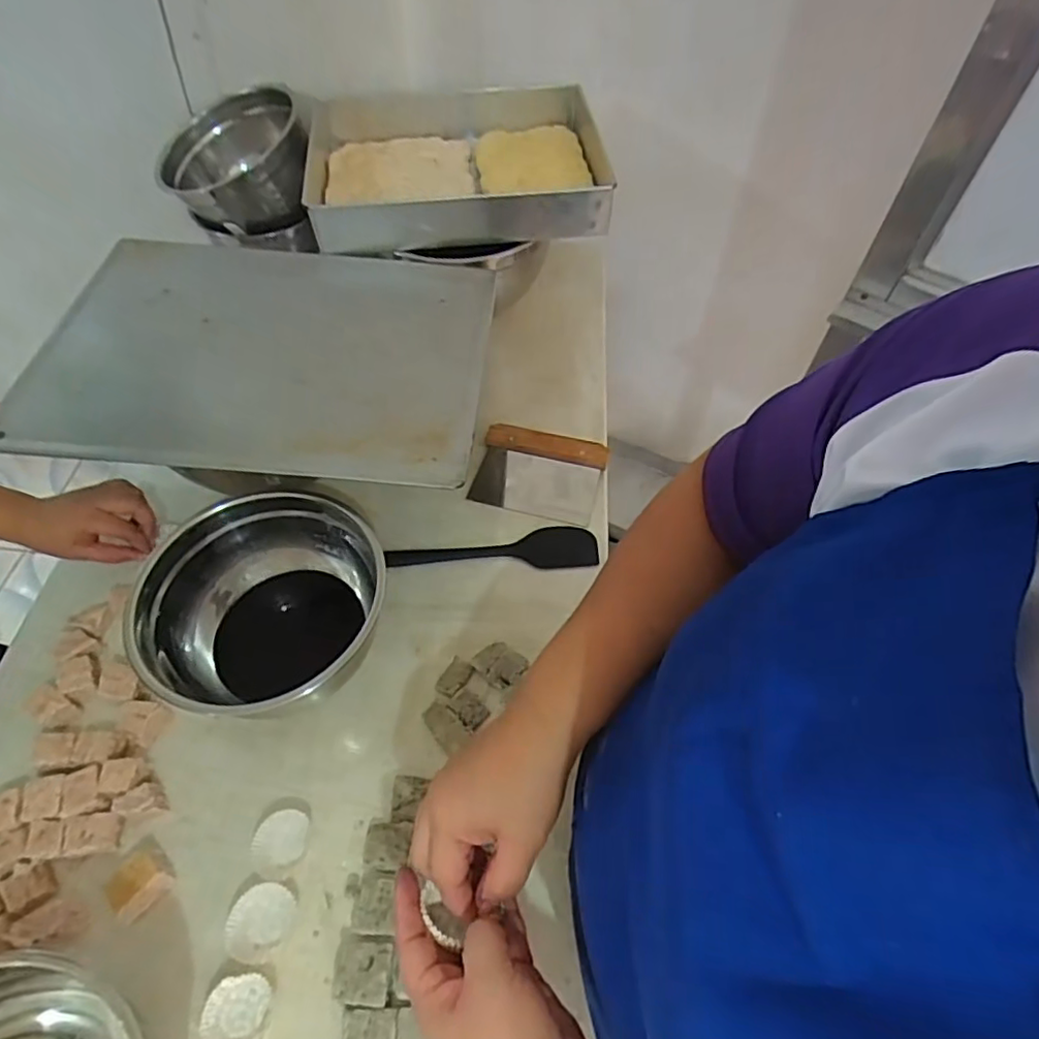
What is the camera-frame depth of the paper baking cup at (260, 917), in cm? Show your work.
Edge pixels: (259, 882), (259, 962)
Physical span across the line of sight ≈ 6.3 cm
Span in pixels = 962 - 882 = 80 px
Focal length ≈ 630 px
Distance = focal length × physical span / span in pixels = 630 × 6.3 / 80 = 49.6 cm
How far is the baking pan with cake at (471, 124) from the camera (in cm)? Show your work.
Edge pixels: (303, 178), (610, 162)
Physical span across the line of sight ≈ 39.9 cm
Span in pixels = √((610 - 303)² + (178 - 162)²) = 307 px
Distance = focal length × physical span / span in pixels = 630 × 39.9 / 307 = 81.9 cm
